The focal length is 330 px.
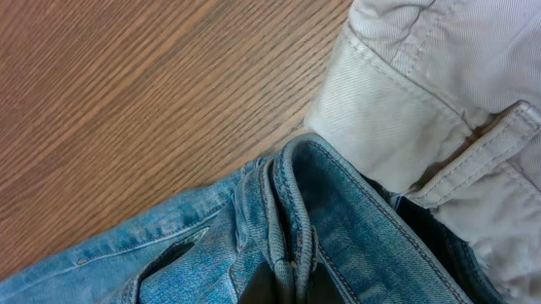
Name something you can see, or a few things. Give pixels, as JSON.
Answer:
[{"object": "waistband", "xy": [319, 206]}]

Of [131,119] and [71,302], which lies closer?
[131,119]

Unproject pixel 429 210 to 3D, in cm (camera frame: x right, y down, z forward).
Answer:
(6.5, 2.4, 13.2)

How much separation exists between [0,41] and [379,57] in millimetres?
288

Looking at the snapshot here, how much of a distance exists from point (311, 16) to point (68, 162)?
0.200m

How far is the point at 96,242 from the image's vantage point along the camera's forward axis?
23.9cm

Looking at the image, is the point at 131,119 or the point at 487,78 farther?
the point at 131,119

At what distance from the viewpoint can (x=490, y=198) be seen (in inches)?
4.61

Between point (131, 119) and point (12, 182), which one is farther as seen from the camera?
point (12, 182)

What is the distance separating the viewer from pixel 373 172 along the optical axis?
5.02 inches

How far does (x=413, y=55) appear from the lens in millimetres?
105

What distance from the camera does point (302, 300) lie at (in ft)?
0.264

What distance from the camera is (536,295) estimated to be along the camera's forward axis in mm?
120

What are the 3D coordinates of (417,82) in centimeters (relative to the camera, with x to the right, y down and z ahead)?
(4.9, -2.3, 10.8)

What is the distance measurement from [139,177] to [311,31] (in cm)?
14.6

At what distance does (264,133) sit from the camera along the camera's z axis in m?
0.197

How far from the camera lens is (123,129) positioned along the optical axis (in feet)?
0.756

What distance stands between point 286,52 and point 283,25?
15mm
